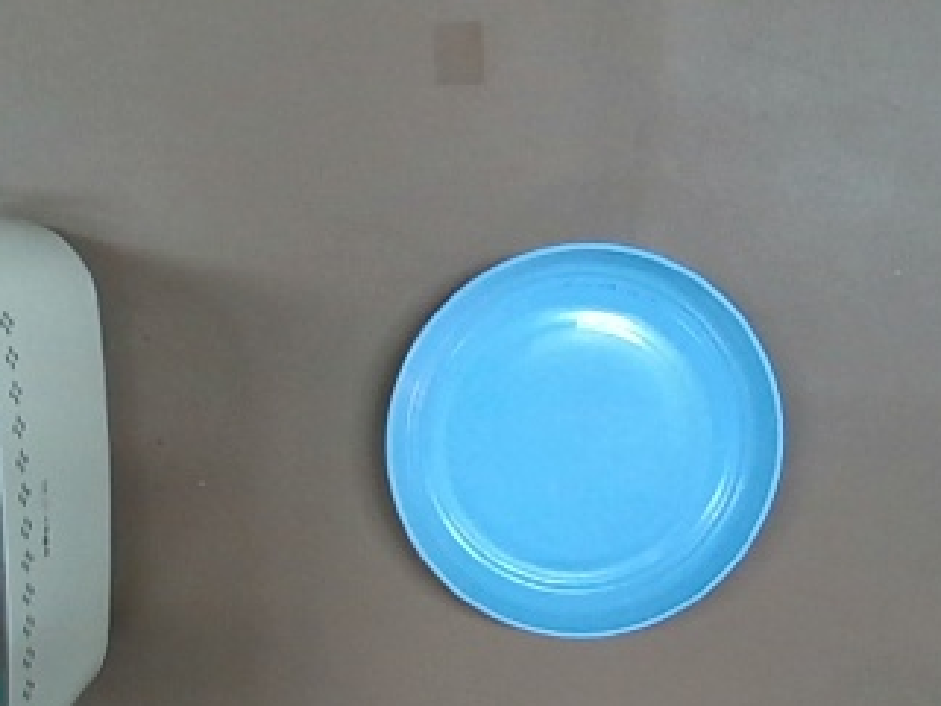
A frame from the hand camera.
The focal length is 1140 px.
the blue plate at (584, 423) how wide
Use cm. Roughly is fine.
20 cm
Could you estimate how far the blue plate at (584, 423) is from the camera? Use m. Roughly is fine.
0.58 m
